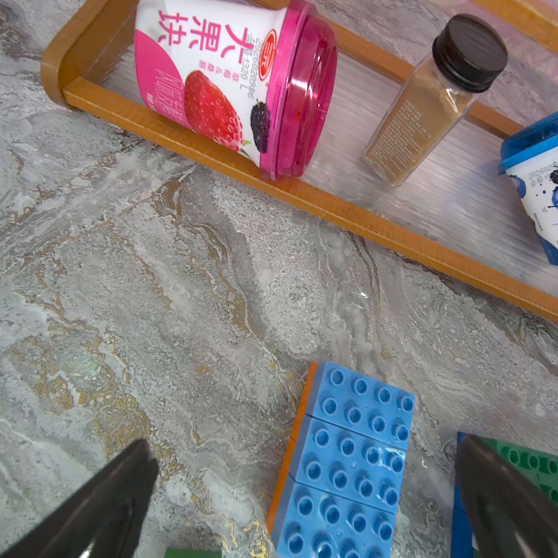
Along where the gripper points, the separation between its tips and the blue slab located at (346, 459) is 2.1 inches.
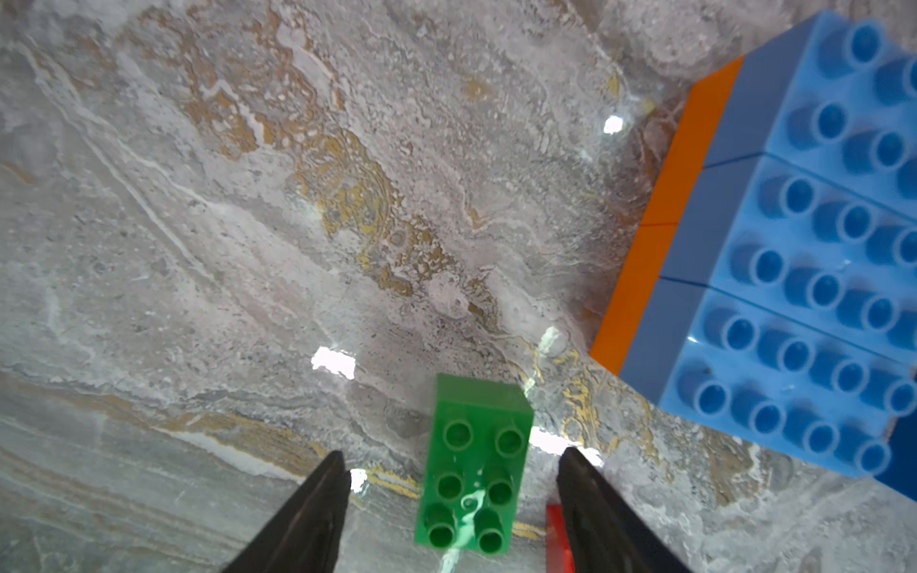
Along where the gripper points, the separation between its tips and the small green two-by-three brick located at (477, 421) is 0.3 inches.
